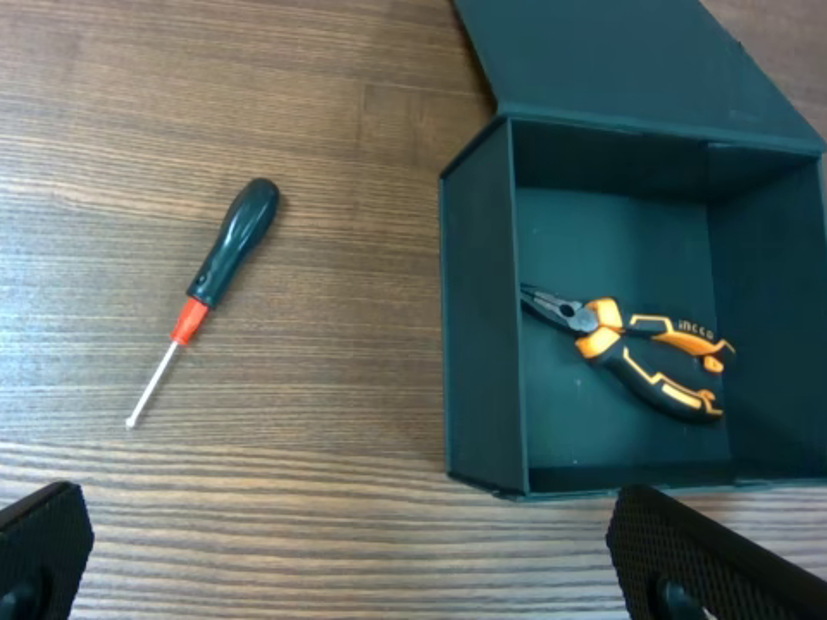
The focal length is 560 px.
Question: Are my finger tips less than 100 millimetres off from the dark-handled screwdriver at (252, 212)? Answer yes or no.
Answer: No

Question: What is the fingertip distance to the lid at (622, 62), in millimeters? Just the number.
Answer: 318

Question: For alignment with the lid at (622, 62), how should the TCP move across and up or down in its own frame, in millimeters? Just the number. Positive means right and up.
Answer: [152, 60]

